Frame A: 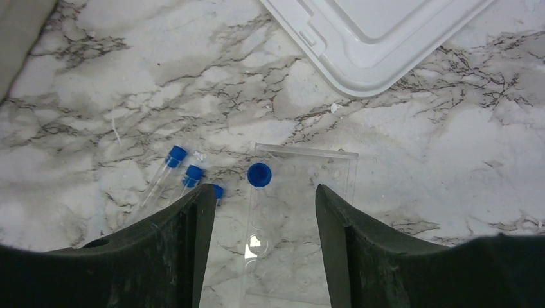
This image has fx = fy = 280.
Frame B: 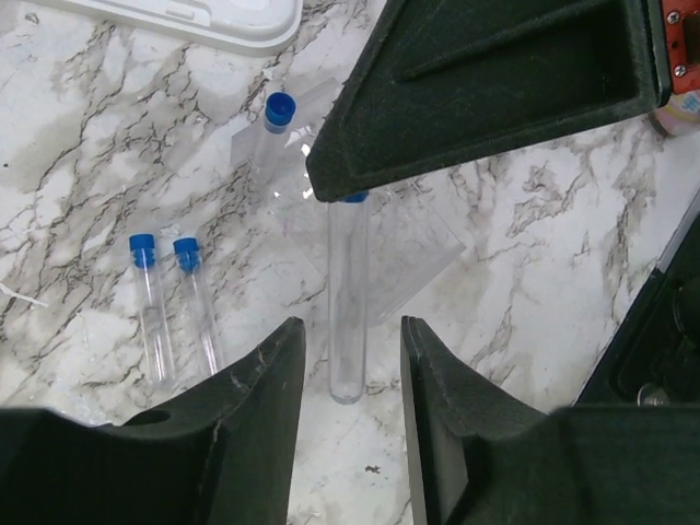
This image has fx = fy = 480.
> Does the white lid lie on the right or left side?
left
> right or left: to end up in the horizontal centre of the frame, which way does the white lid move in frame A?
left
